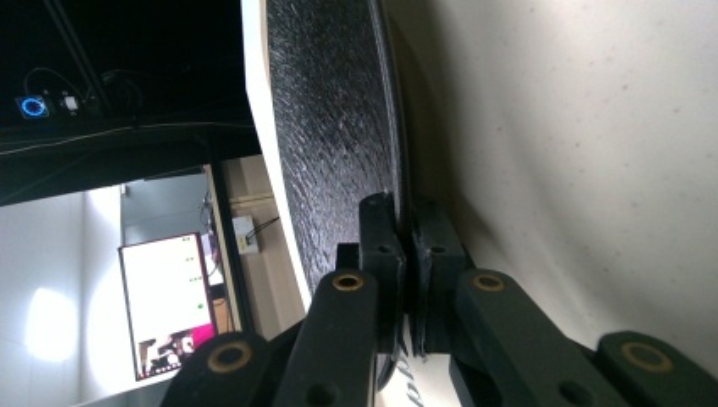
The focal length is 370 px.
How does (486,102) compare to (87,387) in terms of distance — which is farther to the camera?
(87,387)

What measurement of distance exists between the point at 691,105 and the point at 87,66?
1033mm

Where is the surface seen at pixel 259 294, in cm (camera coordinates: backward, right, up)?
(-151.9, -40.5, -37.9)

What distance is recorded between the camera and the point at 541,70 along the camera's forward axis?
0.088m

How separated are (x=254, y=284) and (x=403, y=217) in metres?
1.538

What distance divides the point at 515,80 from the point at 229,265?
1.215 m

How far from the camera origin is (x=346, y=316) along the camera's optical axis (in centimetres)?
6.7

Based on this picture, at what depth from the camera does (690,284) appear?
0.070m

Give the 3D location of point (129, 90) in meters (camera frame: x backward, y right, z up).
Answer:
(-0.893, -0.560, 0.275)

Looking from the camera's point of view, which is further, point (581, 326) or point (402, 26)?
point (402, 26)

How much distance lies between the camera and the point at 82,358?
2.534 m

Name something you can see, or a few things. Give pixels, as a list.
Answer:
- plate (334, 143)

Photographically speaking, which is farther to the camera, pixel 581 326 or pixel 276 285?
pixel 276 285

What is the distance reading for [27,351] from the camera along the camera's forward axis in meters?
2.446

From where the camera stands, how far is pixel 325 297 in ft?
0.235

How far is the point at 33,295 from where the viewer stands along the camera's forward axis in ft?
8.246

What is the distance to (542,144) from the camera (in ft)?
0.302
